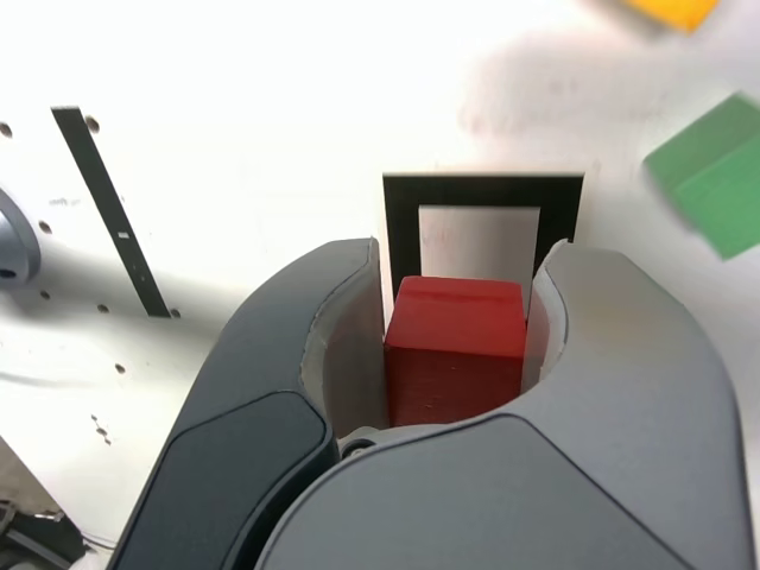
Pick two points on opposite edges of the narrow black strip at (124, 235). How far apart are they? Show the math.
Real span ≈ 14.8 cm
Edge pixels: (64, 108), (162, 316)
Span in pixels = √((162 - 64)² + (316 - 108)²) = 230 px
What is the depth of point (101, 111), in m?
0.255
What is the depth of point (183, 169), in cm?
26.5
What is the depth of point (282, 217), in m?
0.269
